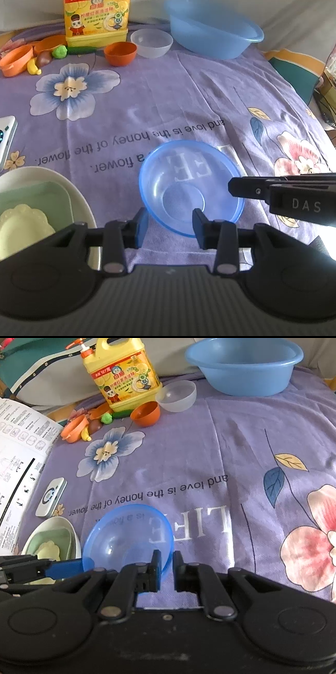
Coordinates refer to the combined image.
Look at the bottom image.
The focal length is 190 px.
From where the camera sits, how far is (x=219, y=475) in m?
0.259

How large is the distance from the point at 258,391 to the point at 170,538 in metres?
0.347

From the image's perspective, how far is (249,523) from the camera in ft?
0.686

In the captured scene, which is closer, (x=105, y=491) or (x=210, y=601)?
(x=210, y=601)

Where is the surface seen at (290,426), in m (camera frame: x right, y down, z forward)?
(0.210, -0.137, 0.260)

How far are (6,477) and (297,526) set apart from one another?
0.709 metres

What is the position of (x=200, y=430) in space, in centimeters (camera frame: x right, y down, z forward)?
(5.9, -13.4, 32.5)

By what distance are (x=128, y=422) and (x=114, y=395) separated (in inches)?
3.40

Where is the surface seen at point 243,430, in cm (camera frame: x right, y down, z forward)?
(12.7, -12.6, 29.0)

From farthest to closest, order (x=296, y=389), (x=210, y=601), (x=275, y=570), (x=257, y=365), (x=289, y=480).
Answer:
(x=296, y=389)
(x=257, y=365)
(x=289, y=480)
(x=275, y=570)
(x=210, y=601)

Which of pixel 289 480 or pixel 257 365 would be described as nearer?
pixel 289 480

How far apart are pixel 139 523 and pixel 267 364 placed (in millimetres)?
327

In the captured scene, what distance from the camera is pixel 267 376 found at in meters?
0.260

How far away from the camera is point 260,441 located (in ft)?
0.872

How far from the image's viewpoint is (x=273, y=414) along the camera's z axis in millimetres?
288

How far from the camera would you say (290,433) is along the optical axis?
0.834 feet

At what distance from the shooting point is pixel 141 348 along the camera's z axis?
321mm

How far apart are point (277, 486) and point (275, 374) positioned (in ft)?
0.756

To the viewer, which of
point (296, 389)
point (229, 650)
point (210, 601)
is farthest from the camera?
point (296, 389)

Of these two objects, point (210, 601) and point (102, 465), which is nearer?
point (210, 601)

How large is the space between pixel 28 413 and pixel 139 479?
25.65 inches

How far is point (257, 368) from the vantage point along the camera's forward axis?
0.238 meters

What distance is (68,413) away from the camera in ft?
1.979
